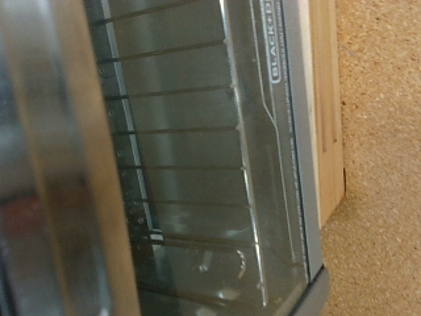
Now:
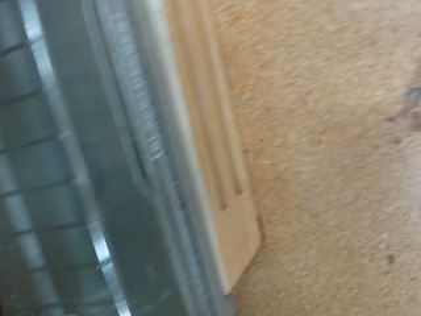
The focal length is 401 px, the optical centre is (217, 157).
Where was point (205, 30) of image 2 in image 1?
out of view
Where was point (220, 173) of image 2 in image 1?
[325, 116]
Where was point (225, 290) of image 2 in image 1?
[319, 225]
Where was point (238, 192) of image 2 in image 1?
[334, 141]
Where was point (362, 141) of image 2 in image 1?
out of view
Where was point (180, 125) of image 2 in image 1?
[305, 60]
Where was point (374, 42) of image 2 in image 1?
out of view
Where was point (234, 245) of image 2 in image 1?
[327, 188]
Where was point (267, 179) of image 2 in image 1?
[361, 134]
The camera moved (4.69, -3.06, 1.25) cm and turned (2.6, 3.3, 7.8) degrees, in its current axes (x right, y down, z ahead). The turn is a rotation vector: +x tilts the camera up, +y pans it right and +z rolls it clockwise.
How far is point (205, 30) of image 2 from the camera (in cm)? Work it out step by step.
Match in image 1: out of view, so can't triangulate
Depth ≈ 24.7 cm
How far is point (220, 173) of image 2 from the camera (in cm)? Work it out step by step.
Match in image 1: (325, 116)
Lens distortion: small
Without the rotation = (325, 116) rotated by (-2.6, -3.3, -7.8) degrees = (295, 122)
Parallax in x = 295 - 220 = 75 px
Pixels from centre = 295 - 217 = 78 px
Depth = (focal length * move right - pixels from centre * move ahead) / parallax = (401 * 4.69 - 78 * 1.25) / 75 = (1880.69 - 97.5) / 75 = 1783.19 / 75 = 23.8 cm
